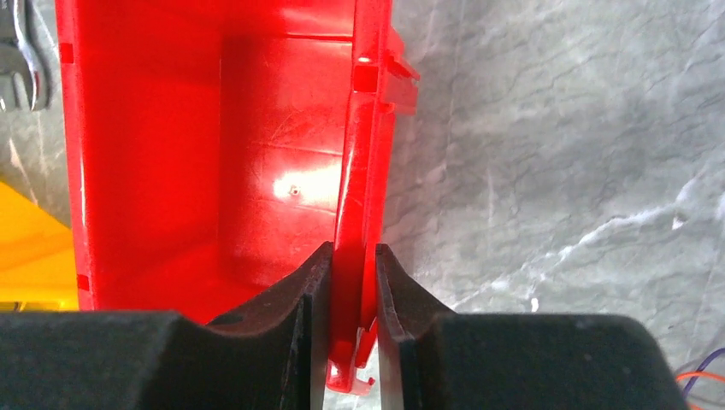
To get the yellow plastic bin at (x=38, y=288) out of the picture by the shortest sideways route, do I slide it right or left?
Left
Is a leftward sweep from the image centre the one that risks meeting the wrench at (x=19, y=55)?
Yes
